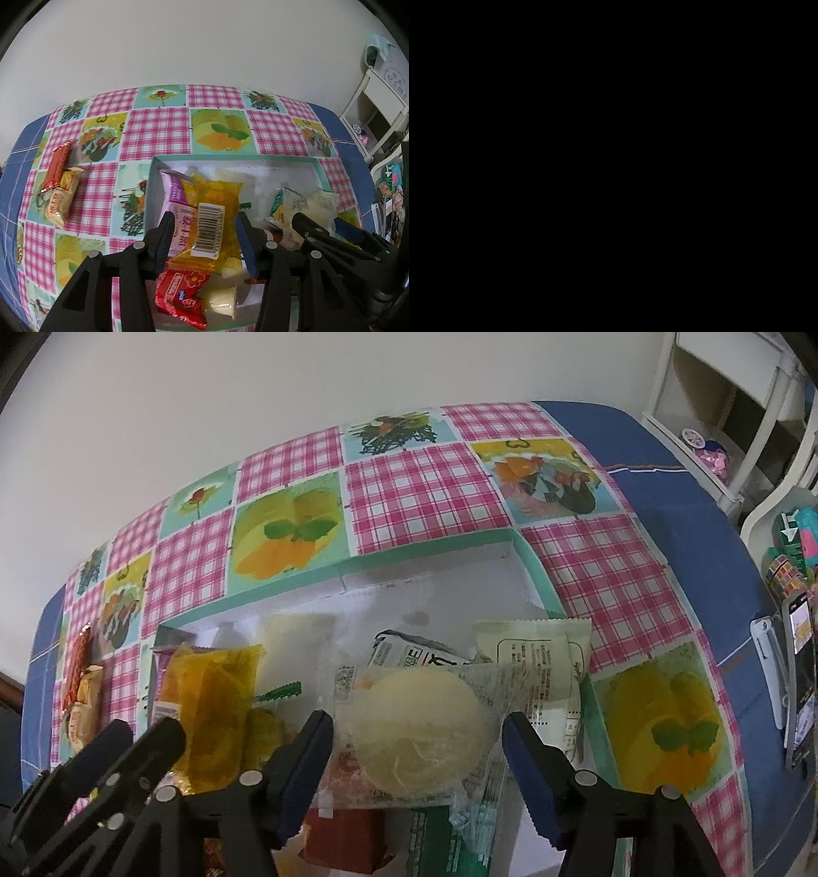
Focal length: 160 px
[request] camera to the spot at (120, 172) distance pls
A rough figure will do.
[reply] 0.23 metres
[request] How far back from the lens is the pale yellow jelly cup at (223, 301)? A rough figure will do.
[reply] 0.12 metres
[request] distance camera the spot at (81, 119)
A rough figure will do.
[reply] 0.27 metres
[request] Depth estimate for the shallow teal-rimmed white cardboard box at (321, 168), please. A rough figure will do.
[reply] 0.23 metres
